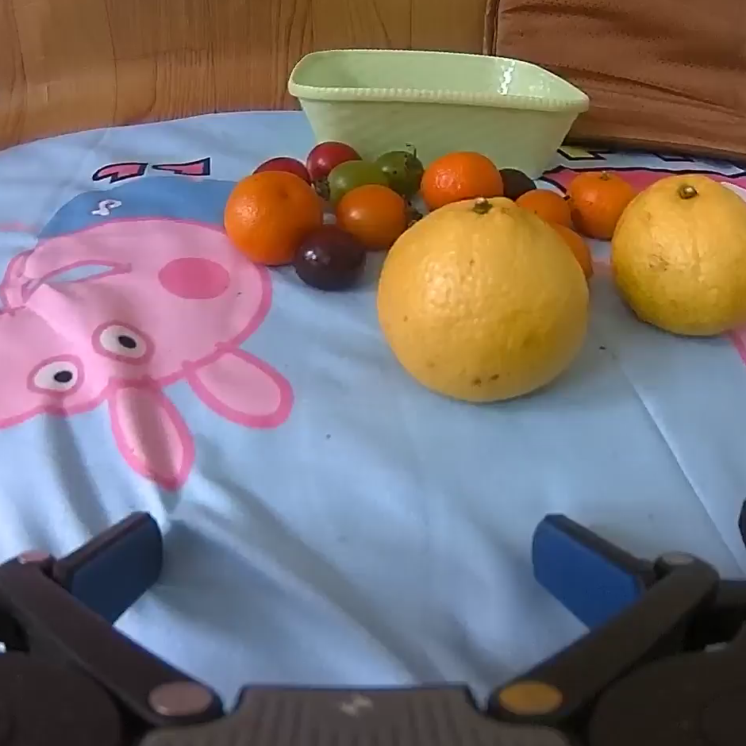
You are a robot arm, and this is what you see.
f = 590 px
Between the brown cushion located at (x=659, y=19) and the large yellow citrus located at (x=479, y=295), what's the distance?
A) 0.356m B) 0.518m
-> B
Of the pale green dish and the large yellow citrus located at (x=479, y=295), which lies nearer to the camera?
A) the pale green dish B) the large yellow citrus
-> B
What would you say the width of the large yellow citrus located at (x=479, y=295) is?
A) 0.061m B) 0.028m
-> A
